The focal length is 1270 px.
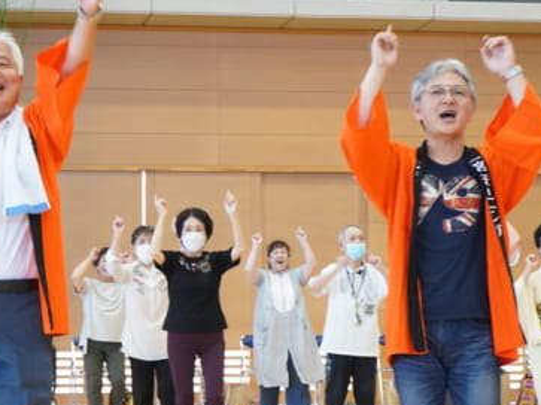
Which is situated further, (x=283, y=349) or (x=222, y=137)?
(x=222, y=137)

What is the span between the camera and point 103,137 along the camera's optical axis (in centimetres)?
1495

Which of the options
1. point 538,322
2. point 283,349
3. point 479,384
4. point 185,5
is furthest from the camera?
point 185,5

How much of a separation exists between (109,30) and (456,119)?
1117 cm

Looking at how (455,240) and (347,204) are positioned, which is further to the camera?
(347,204)

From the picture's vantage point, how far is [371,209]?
15630 millimetres

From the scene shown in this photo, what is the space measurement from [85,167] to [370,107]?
1107 cm

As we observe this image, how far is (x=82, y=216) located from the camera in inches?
587

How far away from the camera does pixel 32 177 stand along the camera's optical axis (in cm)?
360

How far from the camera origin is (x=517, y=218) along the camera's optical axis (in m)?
15.9

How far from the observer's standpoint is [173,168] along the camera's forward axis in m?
15.1

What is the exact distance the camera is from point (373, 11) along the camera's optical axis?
582 inches

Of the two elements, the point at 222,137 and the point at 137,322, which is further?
the point at 222,137

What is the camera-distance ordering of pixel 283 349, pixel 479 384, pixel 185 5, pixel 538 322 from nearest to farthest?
1. pixel 479 384
2. pixel 538 322
3. pixel 283 349
4. pixel 185 5

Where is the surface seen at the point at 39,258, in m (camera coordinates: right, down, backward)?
(-0.66, 0.16, -3.58)

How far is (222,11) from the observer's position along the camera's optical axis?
573 inches

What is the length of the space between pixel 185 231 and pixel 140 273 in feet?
6.29

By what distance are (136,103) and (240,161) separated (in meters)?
1.42

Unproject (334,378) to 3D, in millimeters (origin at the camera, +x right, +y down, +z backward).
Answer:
(483, 1335, -9620)

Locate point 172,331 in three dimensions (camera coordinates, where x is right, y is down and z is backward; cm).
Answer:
(-59, 78, -763)

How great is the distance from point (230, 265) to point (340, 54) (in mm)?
8008

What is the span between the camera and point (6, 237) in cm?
360

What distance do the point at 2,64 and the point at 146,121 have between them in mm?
11336
